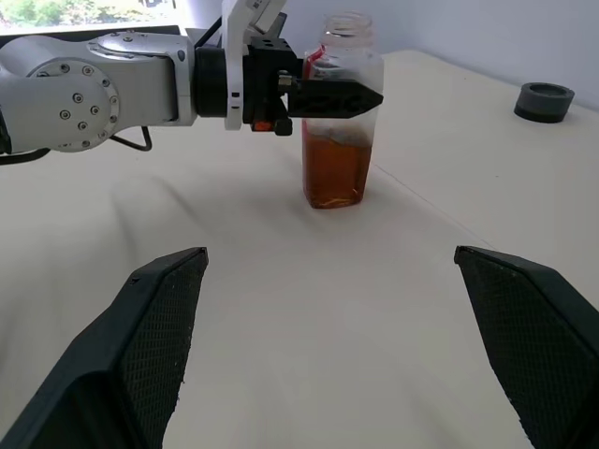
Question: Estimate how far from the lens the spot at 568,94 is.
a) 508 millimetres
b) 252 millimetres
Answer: a

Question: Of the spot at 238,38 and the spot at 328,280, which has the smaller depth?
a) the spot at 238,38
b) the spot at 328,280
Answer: a

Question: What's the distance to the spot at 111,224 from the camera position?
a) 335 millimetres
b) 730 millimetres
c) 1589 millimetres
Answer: a

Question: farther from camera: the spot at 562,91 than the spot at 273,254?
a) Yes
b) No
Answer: a

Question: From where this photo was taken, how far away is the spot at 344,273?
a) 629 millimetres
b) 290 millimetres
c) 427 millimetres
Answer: b

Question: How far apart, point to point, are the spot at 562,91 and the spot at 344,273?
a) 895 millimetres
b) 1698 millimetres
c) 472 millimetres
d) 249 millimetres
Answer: c

